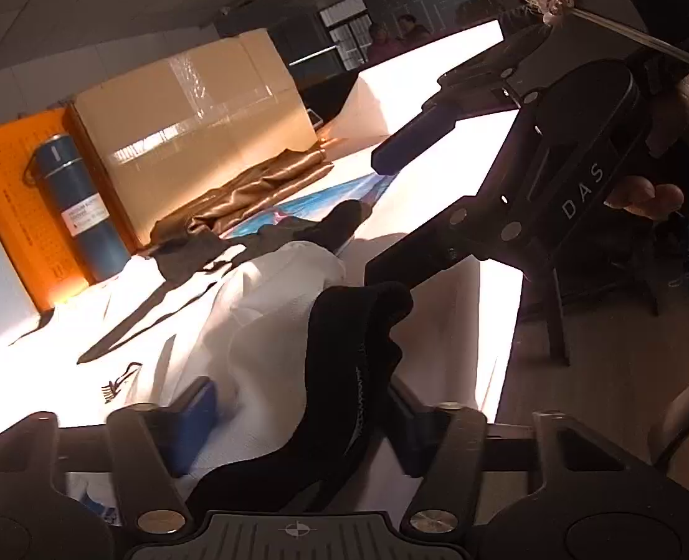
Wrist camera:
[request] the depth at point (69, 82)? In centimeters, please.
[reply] 410.8 centimeters
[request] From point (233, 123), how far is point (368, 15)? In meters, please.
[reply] 5.728 meters
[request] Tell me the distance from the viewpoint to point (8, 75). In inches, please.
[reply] 137.0 inches
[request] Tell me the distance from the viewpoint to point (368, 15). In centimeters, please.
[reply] 550.3 centimeters
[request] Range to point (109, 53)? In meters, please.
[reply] 4.563 meters
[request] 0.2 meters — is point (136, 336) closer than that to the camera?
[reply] no
